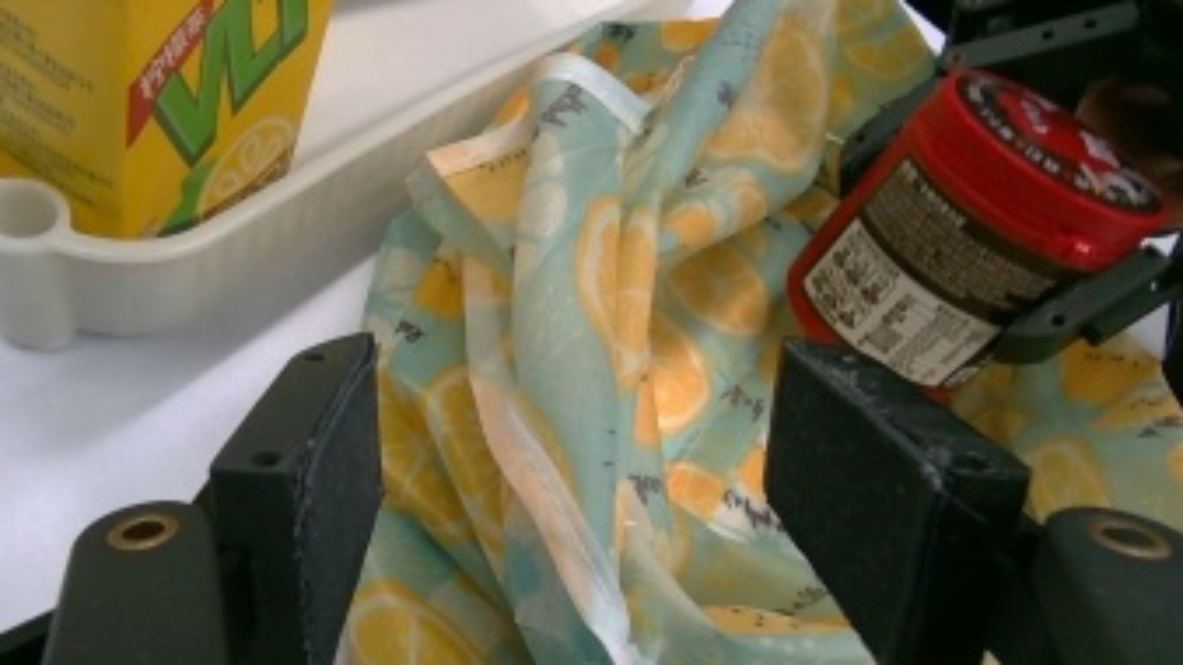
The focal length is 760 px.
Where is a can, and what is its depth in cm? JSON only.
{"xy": [999, 204], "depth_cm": 18.6}
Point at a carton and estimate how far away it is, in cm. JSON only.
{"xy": [131, 64], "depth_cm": 11.9}
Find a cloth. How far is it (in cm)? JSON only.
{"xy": [610, 652], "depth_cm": 11.0}
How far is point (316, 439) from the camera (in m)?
0.079
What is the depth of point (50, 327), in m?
0.159
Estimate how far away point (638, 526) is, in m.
0.132
